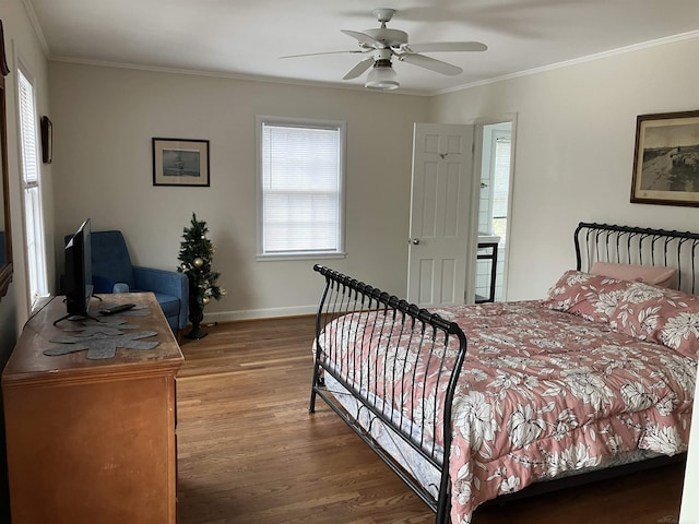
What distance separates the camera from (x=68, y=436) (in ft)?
5.69

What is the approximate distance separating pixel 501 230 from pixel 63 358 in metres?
5.98

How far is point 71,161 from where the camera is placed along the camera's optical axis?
16.4ft

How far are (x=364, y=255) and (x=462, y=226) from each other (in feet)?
4.01

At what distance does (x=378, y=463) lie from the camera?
299cm

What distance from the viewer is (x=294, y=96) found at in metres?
5.76

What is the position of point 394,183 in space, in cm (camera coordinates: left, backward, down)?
(-52, -633, -90)

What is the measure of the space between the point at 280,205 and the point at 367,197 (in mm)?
1022

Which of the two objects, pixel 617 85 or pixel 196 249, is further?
pixel 196 249

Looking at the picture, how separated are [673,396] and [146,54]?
4484mm

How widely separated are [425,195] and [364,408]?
2891 mm

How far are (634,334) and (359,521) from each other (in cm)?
195

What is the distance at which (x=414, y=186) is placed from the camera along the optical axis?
5352 millimetres

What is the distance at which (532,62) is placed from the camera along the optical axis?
180 inches

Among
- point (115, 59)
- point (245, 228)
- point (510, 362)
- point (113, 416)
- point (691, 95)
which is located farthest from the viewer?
point (245, 228)

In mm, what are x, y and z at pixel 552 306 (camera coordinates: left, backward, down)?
(-1458, -3939, 318)

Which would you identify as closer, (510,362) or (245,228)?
(510,362)

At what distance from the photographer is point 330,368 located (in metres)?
3.41

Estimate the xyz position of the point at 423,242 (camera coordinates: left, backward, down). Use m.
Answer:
(-0.74, -5.47, -0.19)

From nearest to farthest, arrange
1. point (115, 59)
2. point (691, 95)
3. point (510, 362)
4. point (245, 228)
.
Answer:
point (510, 362)
point (691, 95)
point (115, 59)
point (245, 228)

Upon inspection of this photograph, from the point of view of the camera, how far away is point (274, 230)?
5.90 meters

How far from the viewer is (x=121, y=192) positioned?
520cm

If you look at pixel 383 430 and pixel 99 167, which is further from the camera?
pixel 99 167
